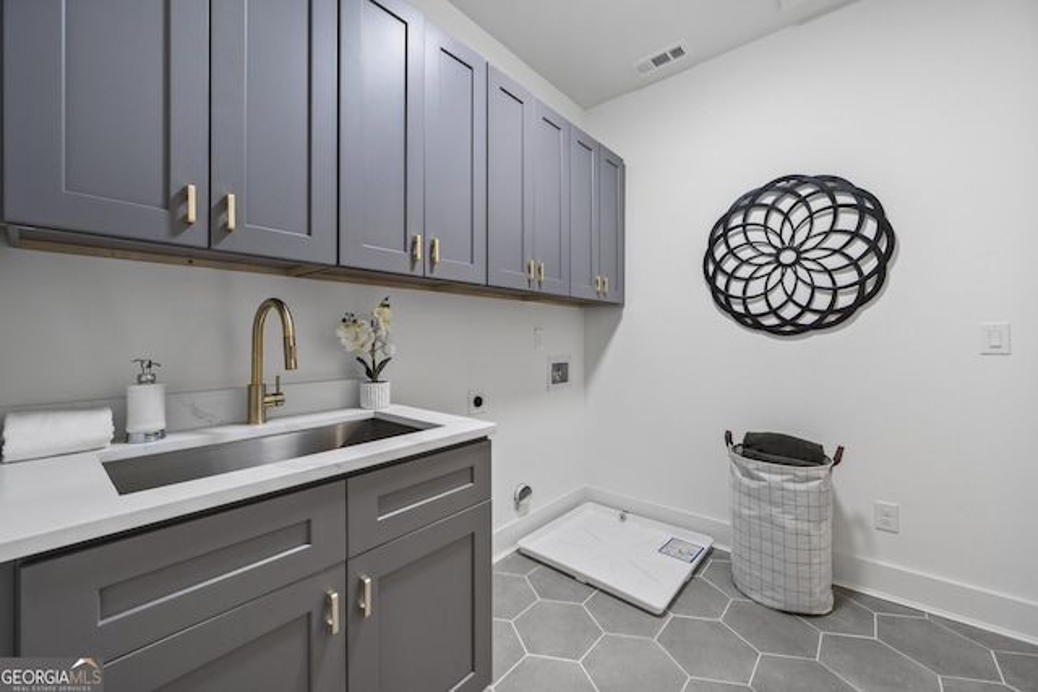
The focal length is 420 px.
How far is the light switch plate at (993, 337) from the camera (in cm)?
166.8
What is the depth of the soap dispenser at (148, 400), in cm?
106.9
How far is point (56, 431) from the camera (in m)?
0.94
